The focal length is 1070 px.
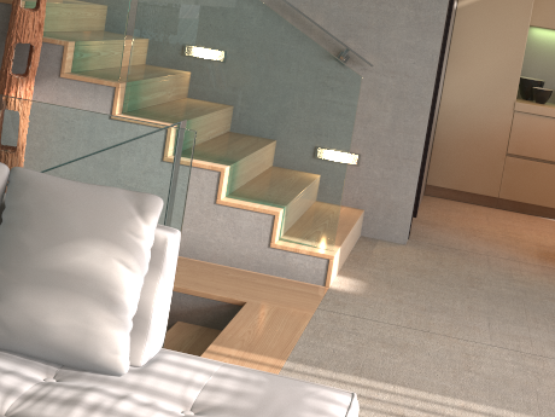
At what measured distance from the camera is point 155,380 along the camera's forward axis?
9.68 feet

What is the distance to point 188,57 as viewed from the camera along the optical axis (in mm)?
5685

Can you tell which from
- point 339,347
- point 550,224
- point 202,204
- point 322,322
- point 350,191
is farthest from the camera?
point 550,224

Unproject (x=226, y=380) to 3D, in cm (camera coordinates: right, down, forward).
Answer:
(-14, 47, 304)

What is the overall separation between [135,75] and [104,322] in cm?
305

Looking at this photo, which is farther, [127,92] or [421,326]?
[127,92]

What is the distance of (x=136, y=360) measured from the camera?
120 inches

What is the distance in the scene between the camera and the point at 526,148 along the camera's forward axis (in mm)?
8729

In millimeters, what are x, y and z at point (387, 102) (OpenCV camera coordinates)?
(712, -684, 6843)

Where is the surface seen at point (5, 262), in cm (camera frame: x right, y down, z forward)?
(-75, 15, 297)

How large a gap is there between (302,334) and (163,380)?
75.3 inches

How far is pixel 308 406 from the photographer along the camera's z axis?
294 centimetres

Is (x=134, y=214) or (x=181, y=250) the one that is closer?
(x=134, y=214)

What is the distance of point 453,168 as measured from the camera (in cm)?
887

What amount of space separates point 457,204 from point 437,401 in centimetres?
464

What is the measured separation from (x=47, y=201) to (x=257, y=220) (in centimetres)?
274

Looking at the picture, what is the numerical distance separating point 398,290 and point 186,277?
1186mm

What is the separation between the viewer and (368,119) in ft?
22.6

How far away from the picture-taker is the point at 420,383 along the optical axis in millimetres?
4446

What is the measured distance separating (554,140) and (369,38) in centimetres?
256

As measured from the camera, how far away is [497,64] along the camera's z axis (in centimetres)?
866

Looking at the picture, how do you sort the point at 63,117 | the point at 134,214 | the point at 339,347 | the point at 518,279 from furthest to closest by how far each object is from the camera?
the point at 518,279 → the point at 339,347 → the point at 63,117 → the point at 134,214
